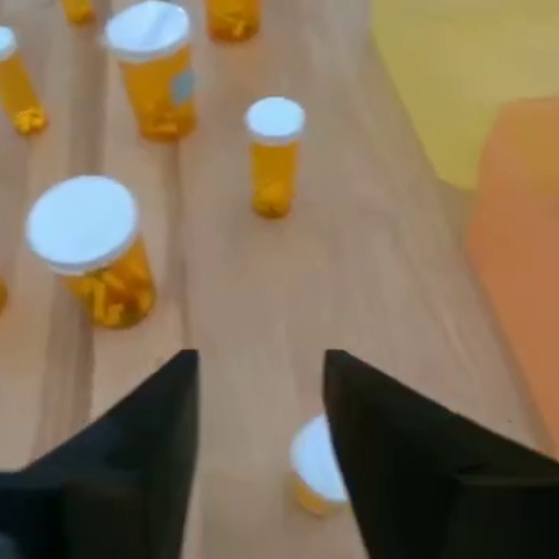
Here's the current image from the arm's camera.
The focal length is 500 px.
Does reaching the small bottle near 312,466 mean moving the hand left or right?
Right
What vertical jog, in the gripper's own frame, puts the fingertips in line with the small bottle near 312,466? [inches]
2.0 inches down
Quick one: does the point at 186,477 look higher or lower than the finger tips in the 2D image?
Lower
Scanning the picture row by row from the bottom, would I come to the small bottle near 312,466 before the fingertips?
Yes
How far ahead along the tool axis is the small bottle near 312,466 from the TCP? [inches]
1.1 inches
